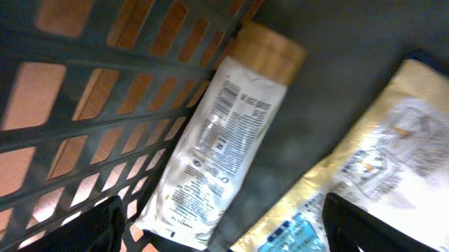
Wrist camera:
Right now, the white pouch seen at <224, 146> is 70 millimetres from the gripper tips.
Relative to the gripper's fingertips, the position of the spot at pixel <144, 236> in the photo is lower.
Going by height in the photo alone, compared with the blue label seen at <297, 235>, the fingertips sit higher.
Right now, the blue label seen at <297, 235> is 124 millimetres from the gripper tips.
